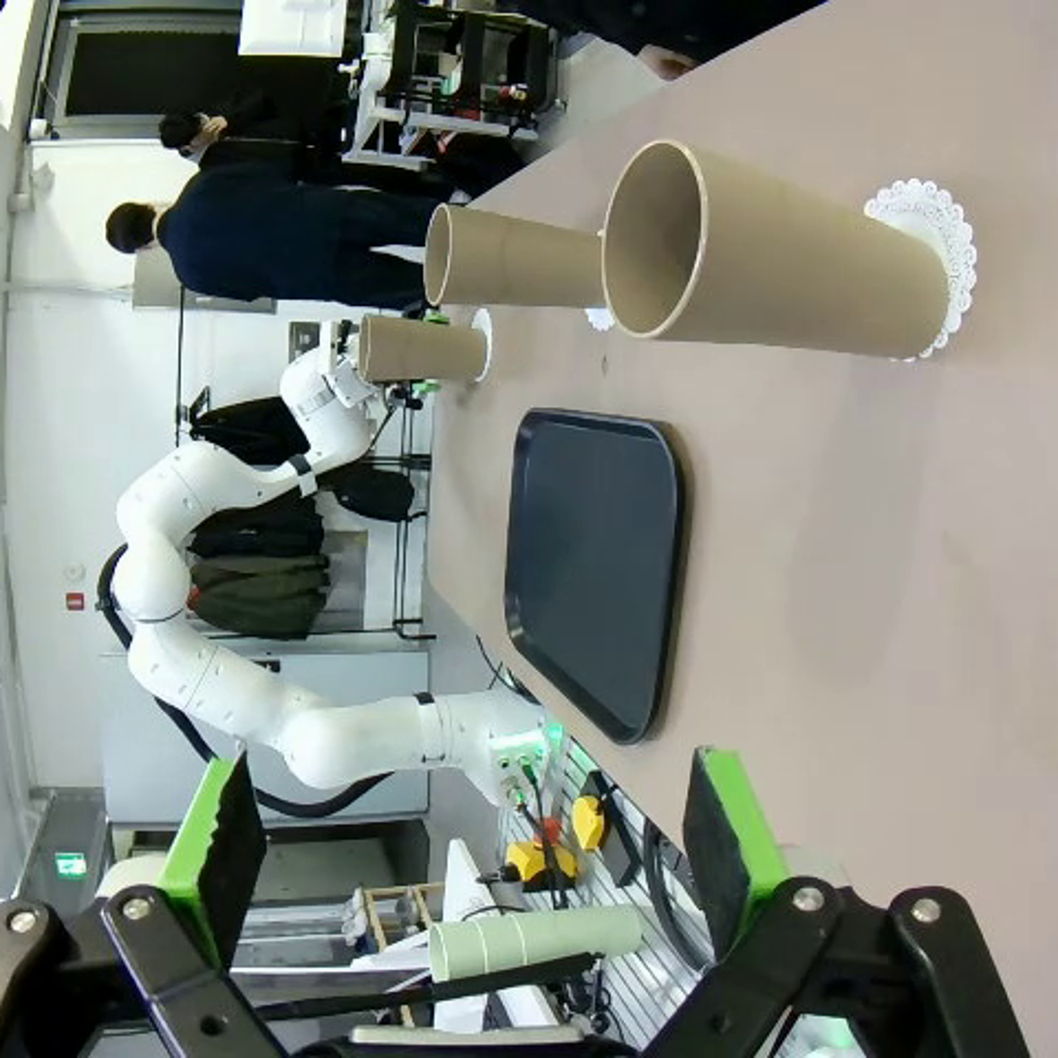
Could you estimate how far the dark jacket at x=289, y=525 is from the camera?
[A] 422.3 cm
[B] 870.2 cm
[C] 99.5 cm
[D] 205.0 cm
A
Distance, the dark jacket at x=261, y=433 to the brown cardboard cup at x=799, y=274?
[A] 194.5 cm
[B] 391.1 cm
B
